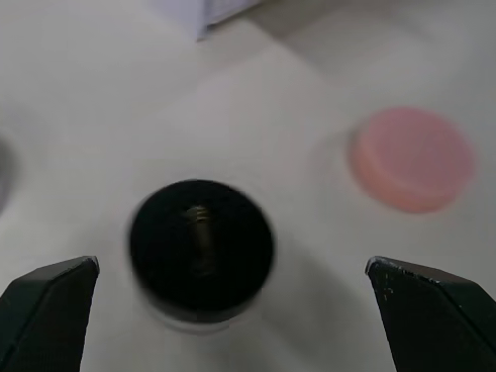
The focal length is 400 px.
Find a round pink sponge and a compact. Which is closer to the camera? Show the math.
Round pink sponge: pixel (424, 159), depth ≈ 18.7 cm
Compact: pixel (200, 237), depth ≈ 13.7 cm
Compare the depths: 13.7 < 18.7
Closer: compact
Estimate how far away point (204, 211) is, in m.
0.14
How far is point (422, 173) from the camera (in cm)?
18.2
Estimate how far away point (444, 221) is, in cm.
18.1
